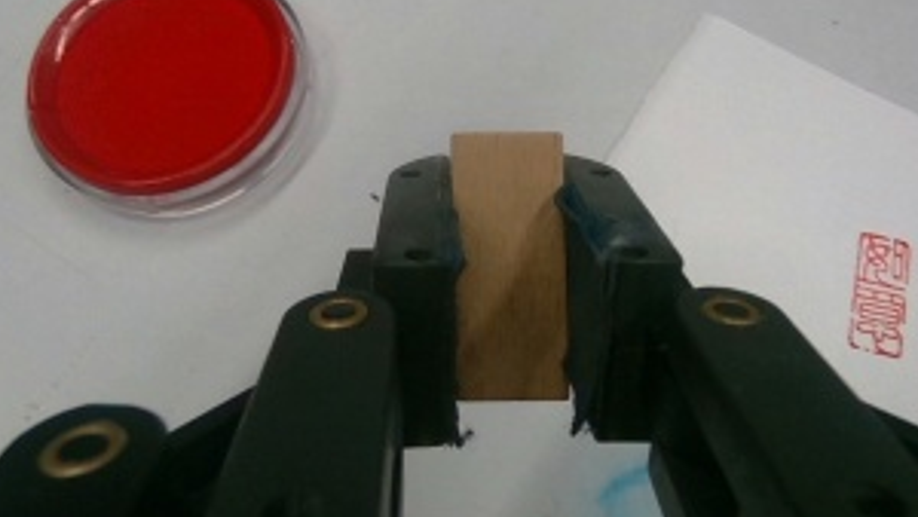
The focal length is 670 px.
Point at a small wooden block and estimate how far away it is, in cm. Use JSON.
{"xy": [506, 163], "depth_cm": 10.1}
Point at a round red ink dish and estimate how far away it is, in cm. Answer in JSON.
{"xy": [169, 59], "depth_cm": 18.9}
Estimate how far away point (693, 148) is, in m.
0.186
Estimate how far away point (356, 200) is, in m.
0.186
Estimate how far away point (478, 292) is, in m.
0.101
